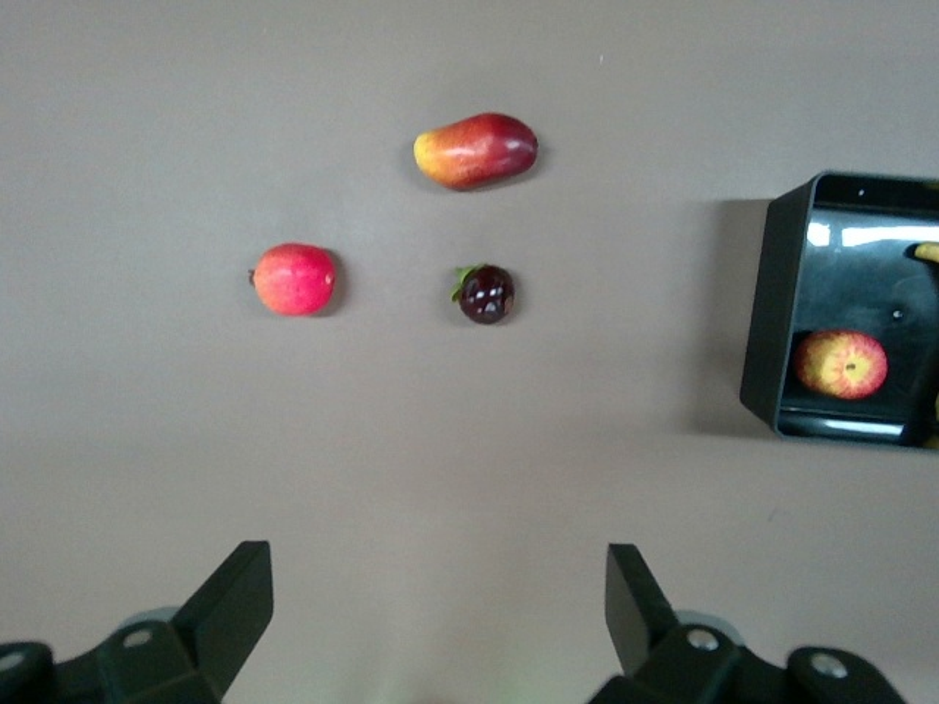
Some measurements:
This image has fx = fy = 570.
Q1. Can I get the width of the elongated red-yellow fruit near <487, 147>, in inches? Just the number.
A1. 2.5

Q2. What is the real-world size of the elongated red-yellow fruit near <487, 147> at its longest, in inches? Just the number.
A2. 4.6

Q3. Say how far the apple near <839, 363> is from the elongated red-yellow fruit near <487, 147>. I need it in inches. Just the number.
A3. 15.6

